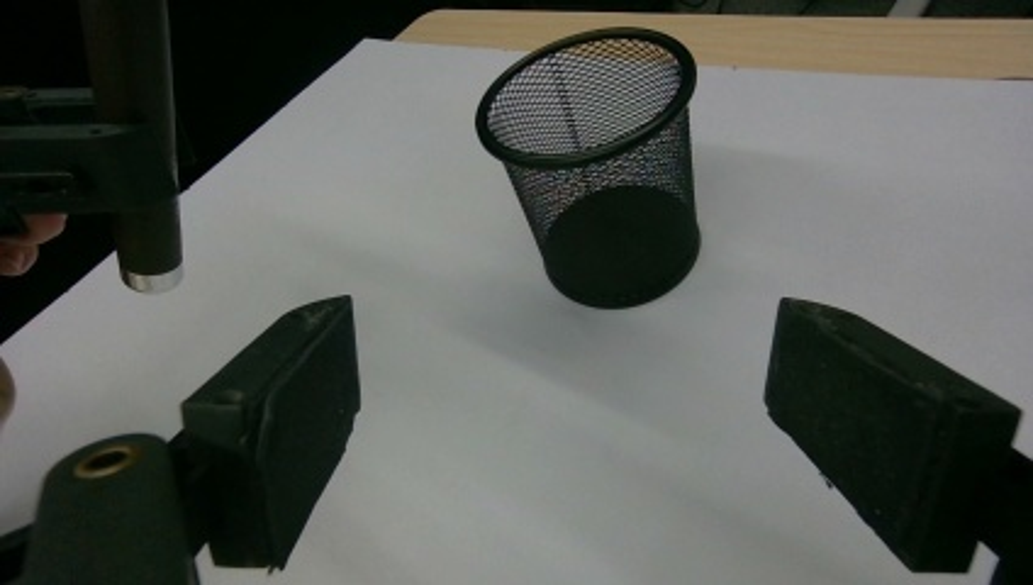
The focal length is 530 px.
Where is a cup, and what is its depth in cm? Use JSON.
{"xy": [602, 171], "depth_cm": 19.5}
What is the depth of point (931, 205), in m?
0.243
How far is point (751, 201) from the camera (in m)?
0.277
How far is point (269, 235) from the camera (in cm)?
39.6
